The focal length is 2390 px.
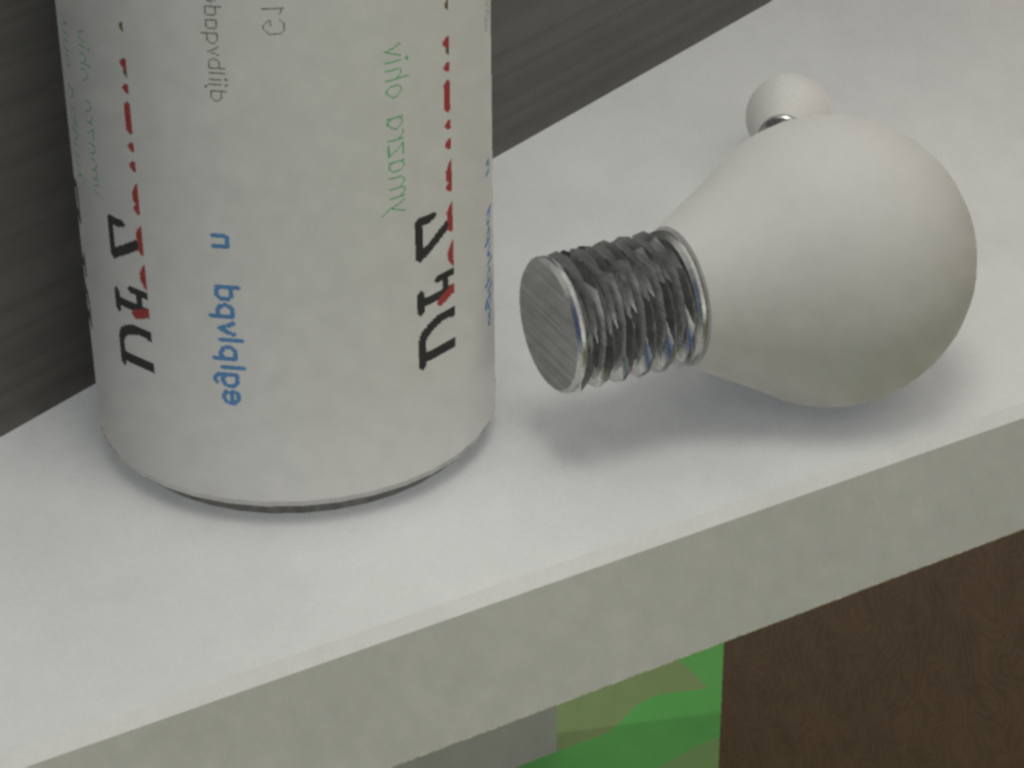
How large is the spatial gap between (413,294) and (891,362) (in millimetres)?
89

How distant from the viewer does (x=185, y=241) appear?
39.6 centimetres

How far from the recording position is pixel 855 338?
0.425 metres

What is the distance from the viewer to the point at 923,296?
1.395ft

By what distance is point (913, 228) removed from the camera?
42.3cm

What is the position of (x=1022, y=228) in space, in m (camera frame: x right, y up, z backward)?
(0.111, 0.034, -0.522)

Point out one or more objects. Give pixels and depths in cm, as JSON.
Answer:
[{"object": "bulb", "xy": [773, 273], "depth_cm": 42.2}]

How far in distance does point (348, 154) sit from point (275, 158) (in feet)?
0.039

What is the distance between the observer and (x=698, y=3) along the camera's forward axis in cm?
61.5

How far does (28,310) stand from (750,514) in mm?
138

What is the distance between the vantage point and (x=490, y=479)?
43.3 centimetres

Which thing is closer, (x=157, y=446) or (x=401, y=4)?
(x=401, y=4)

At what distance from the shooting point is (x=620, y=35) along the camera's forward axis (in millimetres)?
588

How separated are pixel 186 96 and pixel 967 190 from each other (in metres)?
0.221

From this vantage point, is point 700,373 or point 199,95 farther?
point 700,373

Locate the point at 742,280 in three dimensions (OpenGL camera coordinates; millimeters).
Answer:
(41, 18, -423)

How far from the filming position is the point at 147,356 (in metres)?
0.412

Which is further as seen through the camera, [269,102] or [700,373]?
[700,373]
